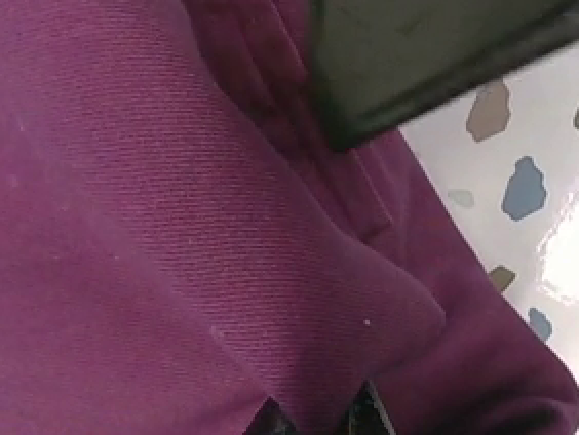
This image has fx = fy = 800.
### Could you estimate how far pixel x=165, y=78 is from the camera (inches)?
5 in

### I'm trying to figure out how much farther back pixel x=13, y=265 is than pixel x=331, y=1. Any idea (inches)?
2 in

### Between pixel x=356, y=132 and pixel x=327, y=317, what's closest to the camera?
pixel x=327, y=317

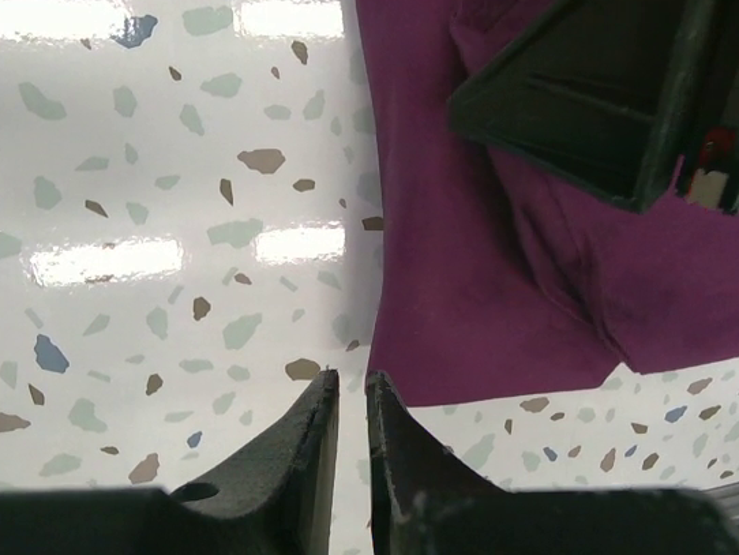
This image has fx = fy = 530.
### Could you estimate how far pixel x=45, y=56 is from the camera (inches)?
8 in

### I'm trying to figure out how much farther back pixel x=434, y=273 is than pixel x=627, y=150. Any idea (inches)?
3 in

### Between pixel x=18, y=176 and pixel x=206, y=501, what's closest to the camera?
pixel x=206, y=501

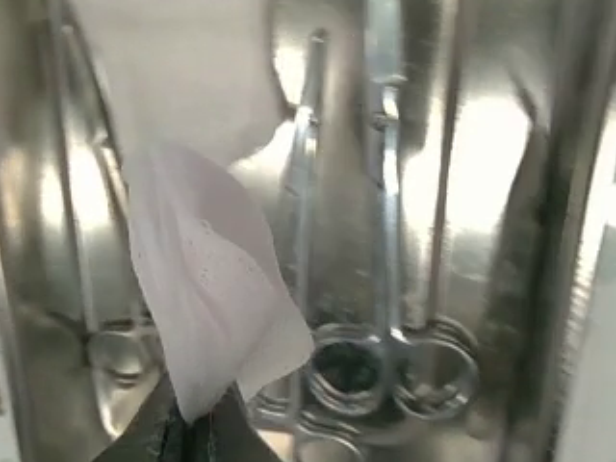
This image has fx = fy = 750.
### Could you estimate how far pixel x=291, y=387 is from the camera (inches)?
10 in

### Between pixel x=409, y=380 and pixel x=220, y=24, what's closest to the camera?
pixel x=220, y=24

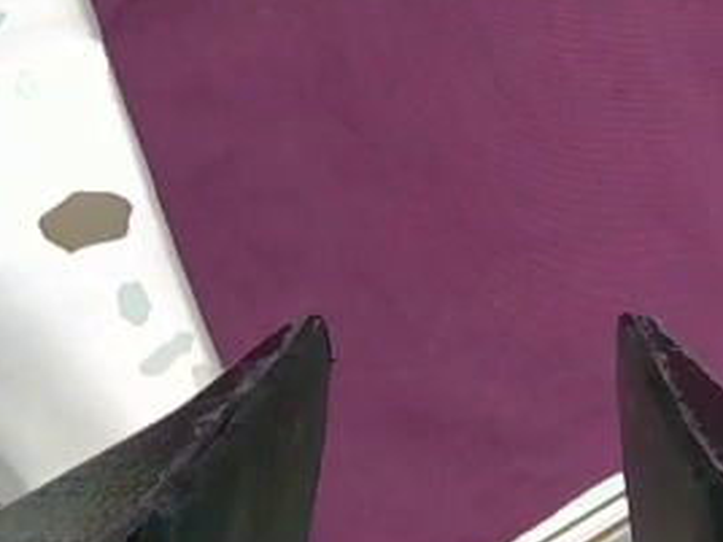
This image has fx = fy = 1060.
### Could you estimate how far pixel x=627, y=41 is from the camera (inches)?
11 in

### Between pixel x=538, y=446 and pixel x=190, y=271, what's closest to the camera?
pixel x=190, y=271

